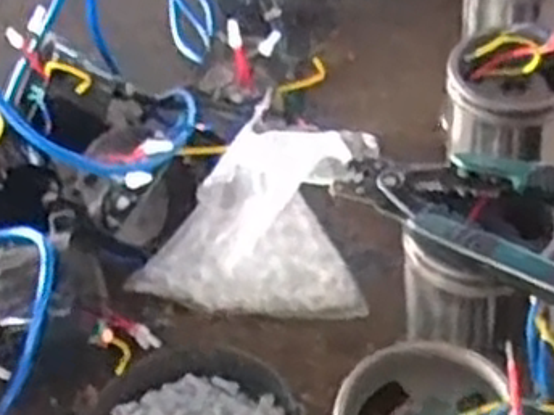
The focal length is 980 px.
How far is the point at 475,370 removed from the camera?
487 millimetres

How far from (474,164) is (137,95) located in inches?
16.19

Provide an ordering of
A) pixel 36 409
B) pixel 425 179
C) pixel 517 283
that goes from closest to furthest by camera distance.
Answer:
pixel 517 283, pixel 425 179, pixel 36 409

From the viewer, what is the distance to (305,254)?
74.5 cm

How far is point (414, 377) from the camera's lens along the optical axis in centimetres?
49.2

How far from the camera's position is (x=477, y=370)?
48.7cm

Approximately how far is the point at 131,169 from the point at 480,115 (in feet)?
0.820

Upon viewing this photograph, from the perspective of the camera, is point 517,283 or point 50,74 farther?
point 50,74

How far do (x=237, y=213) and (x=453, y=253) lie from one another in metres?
0.260

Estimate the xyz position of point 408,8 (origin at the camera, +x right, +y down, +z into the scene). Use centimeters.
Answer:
(13.2, -20.0, 98.5)

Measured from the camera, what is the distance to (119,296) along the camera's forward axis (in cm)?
74.5

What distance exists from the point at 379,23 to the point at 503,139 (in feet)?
1.236

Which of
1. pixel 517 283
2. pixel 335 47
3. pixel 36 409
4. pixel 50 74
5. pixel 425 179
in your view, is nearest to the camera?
pixel 517 283

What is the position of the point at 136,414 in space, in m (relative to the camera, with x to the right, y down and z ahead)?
(-0.095, 0.140, 0.663)

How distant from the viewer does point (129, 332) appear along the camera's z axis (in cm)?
73.0

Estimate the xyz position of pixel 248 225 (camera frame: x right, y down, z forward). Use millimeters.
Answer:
(-20, 13, 712)

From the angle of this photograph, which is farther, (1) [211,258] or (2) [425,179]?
(1) [211,258]

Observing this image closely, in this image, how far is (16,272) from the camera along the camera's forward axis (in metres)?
0.684

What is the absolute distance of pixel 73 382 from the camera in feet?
2.340

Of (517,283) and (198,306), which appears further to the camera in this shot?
(198,306)

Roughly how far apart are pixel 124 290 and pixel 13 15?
466 millimetres

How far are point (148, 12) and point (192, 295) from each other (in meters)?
0.354

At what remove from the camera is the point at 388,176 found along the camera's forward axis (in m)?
0.563
